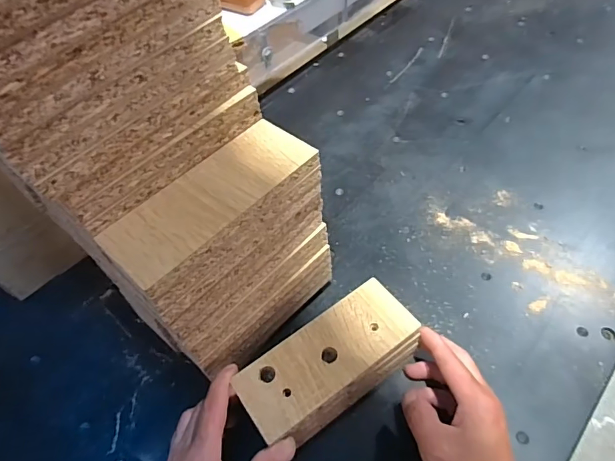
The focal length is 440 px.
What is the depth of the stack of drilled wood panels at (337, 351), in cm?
40.8
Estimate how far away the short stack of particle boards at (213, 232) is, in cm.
40.3
